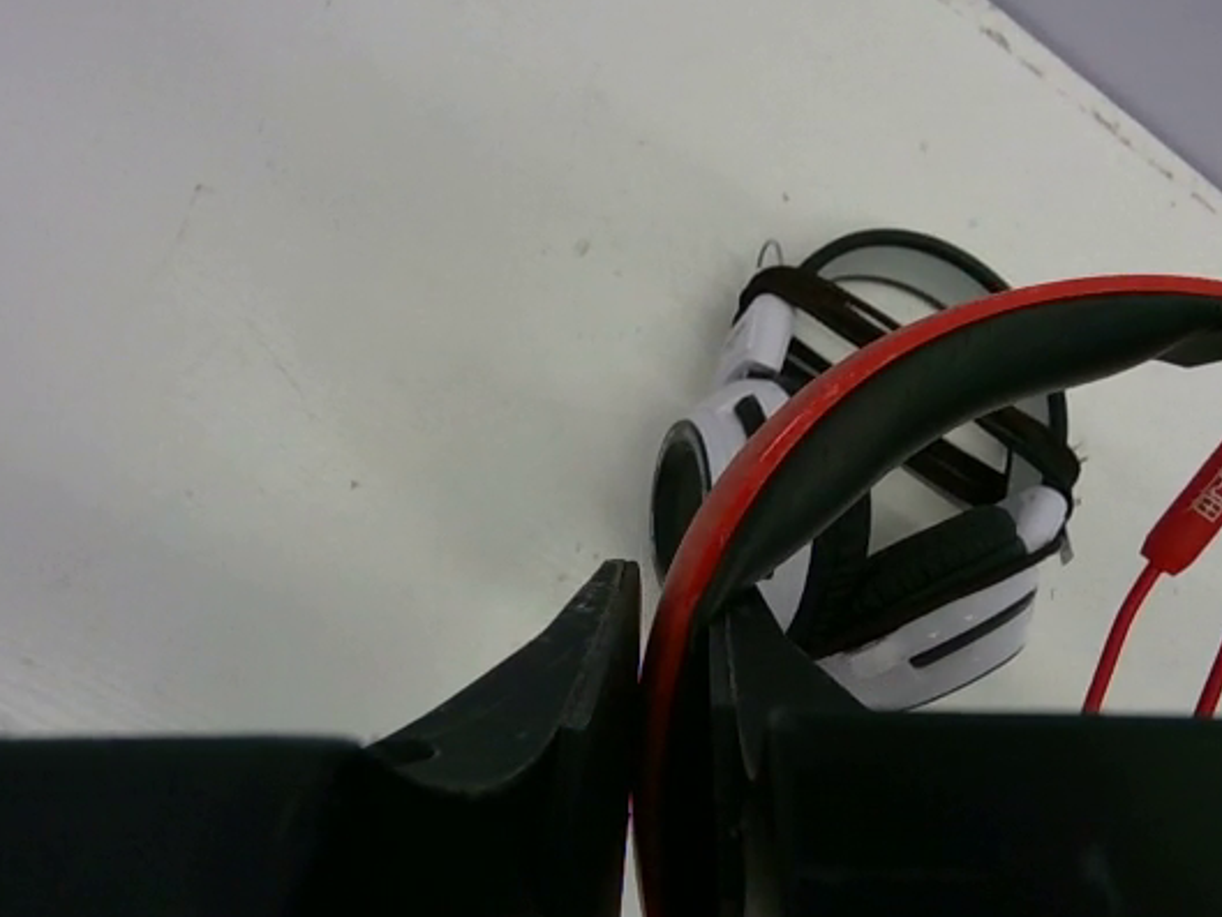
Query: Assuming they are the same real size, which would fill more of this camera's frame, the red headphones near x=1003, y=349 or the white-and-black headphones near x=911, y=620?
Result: the red headphones
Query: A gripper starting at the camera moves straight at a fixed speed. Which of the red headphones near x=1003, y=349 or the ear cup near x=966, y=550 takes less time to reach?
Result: the red headphones
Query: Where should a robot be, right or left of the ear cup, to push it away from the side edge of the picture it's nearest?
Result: right
